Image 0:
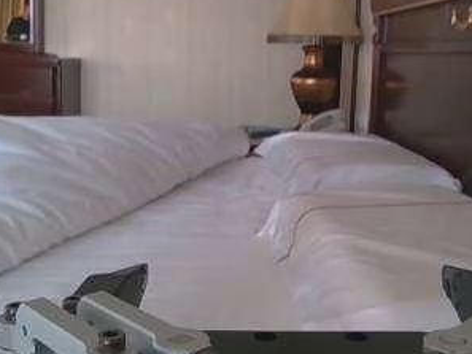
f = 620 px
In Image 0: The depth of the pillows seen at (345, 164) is 5.0 feet.
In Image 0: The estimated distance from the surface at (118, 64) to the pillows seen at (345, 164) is 9.0 feet.
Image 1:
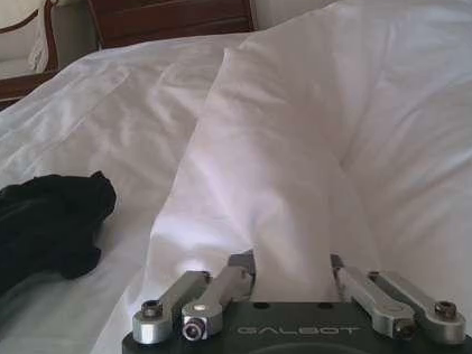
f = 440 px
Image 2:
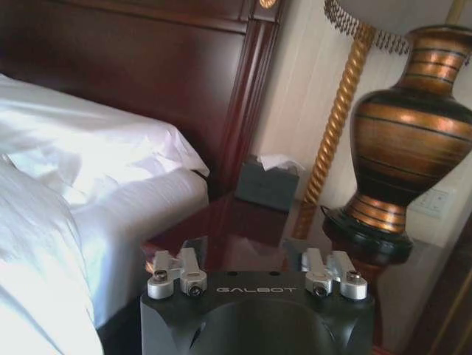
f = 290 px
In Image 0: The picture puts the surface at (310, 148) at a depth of 5.9 feet.
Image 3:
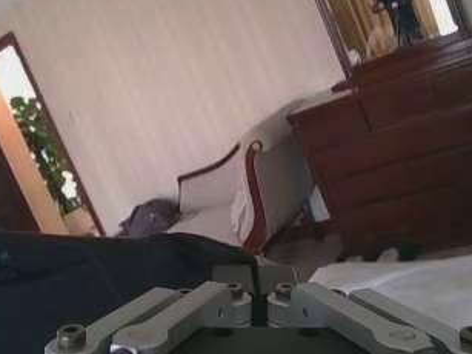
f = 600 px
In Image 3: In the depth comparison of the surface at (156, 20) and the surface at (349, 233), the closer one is the surface at (349, 233).
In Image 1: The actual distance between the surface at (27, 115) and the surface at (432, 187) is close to 3.5 feet.
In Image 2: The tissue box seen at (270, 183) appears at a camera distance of 2.3 feet.
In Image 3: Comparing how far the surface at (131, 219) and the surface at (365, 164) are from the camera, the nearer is the surface at (365, 164).
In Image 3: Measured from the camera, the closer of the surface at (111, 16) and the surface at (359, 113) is the surface at (359, 113).
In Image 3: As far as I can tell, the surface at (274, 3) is 11.2 feet from the camera.
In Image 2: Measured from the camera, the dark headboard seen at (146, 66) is 3.0 feet away.
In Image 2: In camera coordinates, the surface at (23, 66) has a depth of 3.6 feet.
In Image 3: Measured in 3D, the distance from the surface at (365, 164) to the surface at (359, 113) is 0.9 feet.
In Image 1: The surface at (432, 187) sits 1.2 feet from the camera.
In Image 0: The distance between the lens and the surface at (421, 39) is 5.9 feet.
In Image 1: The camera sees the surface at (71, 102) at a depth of 3.8 feet.
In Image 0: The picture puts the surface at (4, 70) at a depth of 11.6 feet.
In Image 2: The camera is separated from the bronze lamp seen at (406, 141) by 1.6 feet.
